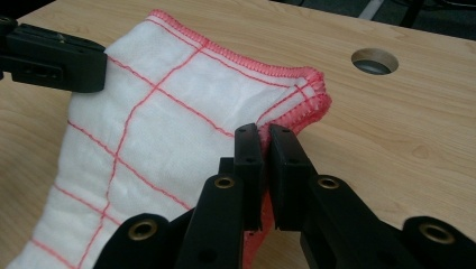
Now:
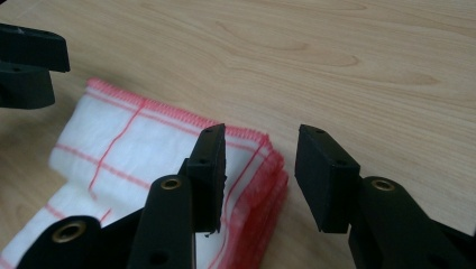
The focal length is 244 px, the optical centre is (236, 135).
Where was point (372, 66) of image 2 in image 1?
hidden
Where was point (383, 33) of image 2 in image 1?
[315, 133]
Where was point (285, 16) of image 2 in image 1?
hidden
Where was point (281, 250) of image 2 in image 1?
out of view
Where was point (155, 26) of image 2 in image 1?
hidden
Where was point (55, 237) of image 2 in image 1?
on the gripper
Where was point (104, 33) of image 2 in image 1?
[62, 100]
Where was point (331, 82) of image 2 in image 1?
hidden
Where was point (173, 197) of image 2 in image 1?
on the gripper
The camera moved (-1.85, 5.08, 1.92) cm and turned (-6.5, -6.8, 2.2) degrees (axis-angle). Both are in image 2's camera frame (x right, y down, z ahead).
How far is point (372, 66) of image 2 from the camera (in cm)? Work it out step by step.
Same point in image 1: hidden, so can't triangulate
Depth by eye ≈ 17.5 cm
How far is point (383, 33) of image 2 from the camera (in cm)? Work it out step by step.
Same point in image 1: (315, 133)
Lens distortion: small
Without the rotation = (315, 133) rotated by (6.5, 6.8, -2.2) degrees = (349, 101)
Disparity in y = 101 - 33 = 68 px
Pixels from centre = 101 - 135 = -34 px
Depth = (focal length × move down - pixels from centre × move ahead) / disparity = (244 × 5.08 - (-34) × 1.92) / 68 = (1239.52 - (-65.28)) / 68 = 1304.8 / 68 = 19.2 cm
